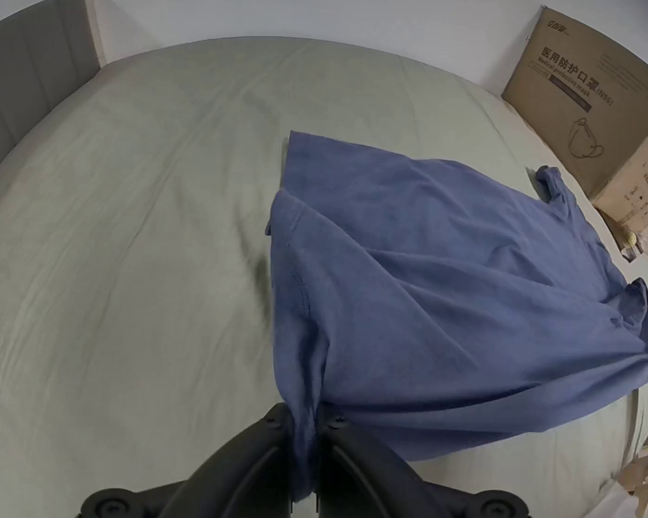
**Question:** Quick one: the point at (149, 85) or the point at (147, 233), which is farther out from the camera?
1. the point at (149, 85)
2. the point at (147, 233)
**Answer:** 1.

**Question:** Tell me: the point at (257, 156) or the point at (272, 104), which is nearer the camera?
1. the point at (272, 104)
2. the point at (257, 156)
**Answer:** 2.

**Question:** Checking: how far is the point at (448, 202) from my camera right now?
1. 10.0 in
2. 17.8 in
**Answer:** 1.

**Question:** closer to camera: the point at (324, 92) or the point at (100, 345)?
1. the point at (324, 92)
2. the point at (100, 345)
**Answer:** 2.

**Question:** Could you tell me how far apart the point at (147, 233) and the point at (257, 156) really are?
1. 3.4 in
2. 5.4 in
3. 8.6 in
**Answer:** 2.

